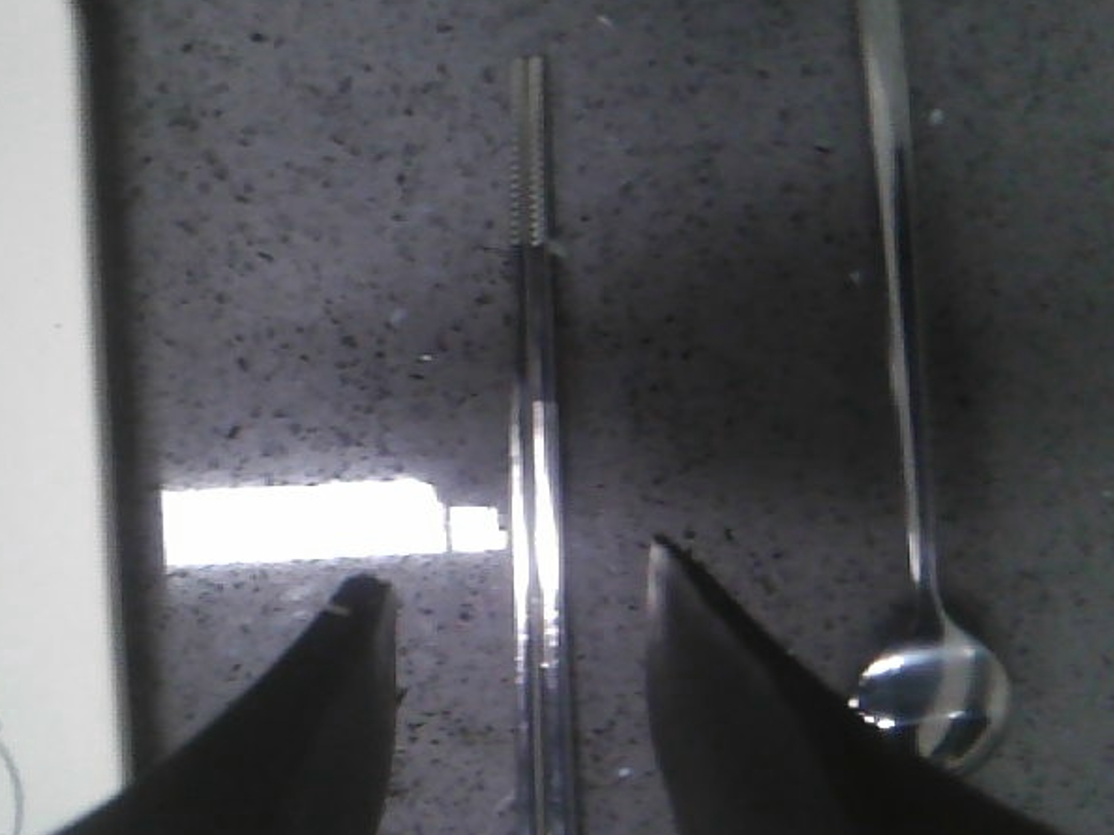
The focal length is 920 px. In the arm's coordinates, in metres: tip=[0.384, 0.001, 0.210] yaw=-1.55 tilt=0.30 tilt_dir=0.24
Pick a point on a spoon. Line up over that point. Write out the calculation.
Spoon: pixel (933, 691)
Going straight down, the gripper lands at: (555, 498)
Offset right in the image ~ 0.086 m
Offset up in the image ~ -0.047 m
Image right, in the arm's axes = (cos(yaw), sin(yaw)) = (cos(-1.55), sin(-1.55)) = (0.021, -1.000)
Image up, in the arm's axes = (-sin(yaw), cos(yaw)) = (1.000, 0.021)
Move = offset right * image right + offset up * image up = 0.086 * (0.021, -1.000) + (-0.047) * (1.000, 0.021) = (-0.045, -0.087) m
Goal = tip + move = (0.384, 0.001) + (-0.045, -0.087) = (0.339, -0.086) m
Distance to move = sqrt((-0.045)**2 + (-0.087)**2) = 0.098 m
Lined up before moving (within 0.02 m)? 0.098 >= 0.02, so no
